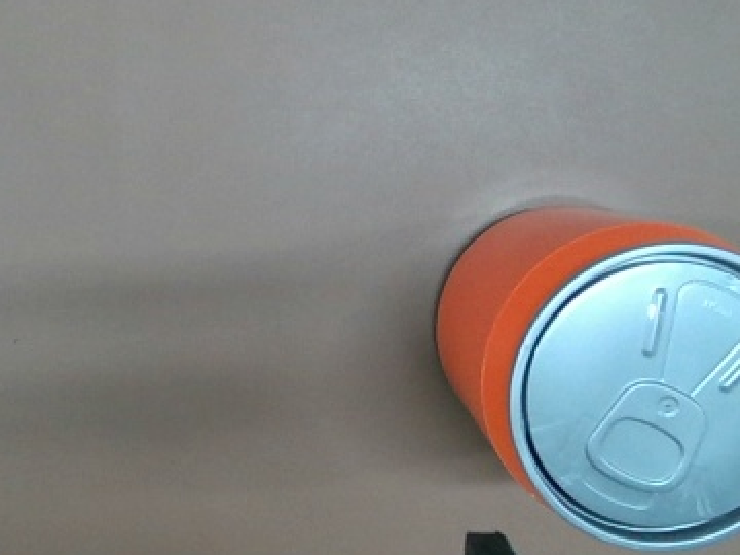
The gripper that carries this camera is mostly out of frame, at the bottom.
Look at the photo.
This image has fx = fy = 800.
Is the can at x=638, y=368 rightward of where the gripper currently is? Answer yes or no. Yes
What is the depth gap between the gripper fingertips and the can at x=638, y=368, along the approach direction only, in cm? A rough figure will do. 24 cm more.
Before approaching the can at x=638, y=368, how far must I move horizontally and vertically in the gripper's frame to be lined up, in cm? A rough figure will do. Go 20 cm right and 3 cm down.
